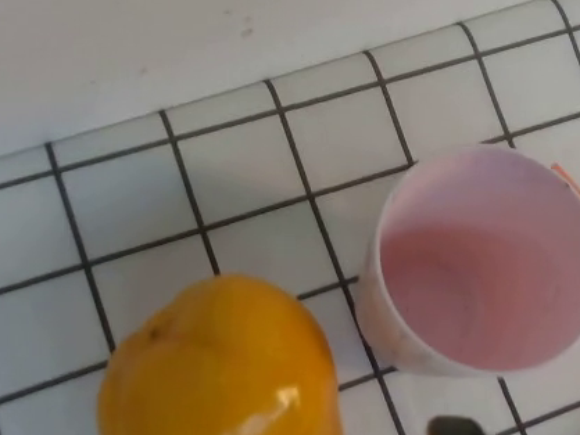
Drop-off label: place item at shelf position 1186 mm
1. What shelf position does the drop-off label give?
The label gives a shelf position of 1186 mm.
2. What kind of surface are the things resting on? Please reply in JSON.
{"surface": "white with a grid of dark lines"}
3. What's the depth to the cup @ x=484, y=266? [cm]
37.4 centimeters
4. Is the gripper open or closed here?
I can't tell, because the gripper's jaws aren't clearly visible in the photo.
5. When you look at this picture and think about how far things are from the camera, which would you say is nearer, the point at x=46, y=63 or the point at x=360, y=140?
the point at x=46, y=63
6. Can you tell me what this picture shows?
A rounded yellow-orange object and an open cup with a pink inside sit on a white surface marked with a grid of dark lines.
